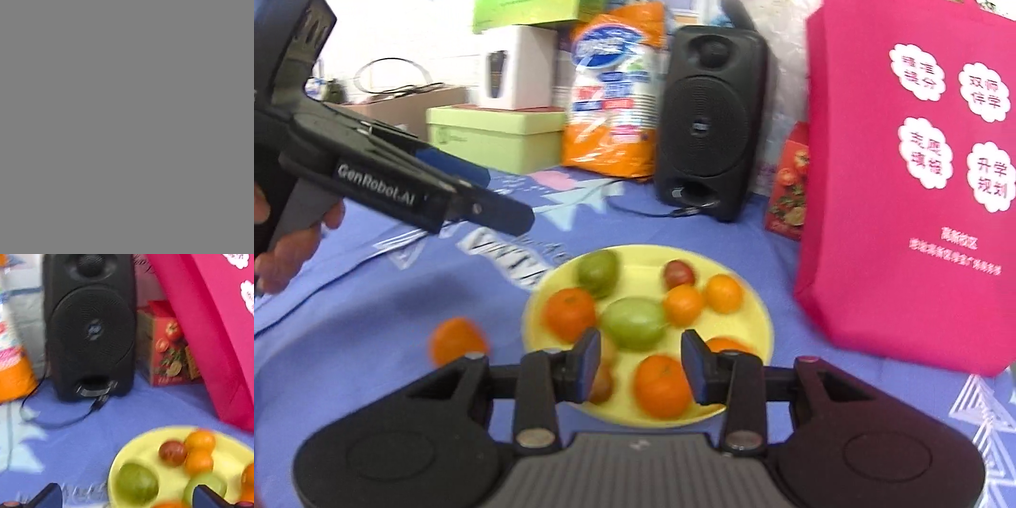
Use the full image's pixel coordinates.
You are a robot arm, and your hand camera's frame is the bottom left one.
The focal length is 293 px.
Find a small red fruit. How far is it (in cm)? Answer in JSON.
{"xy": [171, 452], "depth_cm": 31.2}
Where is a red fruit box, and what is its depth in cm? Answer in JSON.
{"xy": [168, 344], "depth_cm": 43.3}
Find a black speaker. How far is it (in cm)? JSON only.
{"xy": [90, 316], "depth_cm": 36.3}
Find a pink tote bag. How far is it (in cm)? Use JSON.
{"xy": [232, 301], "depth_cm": 36.0}
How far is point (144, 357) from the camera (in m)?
0.470
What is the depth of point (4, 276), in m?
0.380
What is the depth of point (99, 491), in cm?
28.8
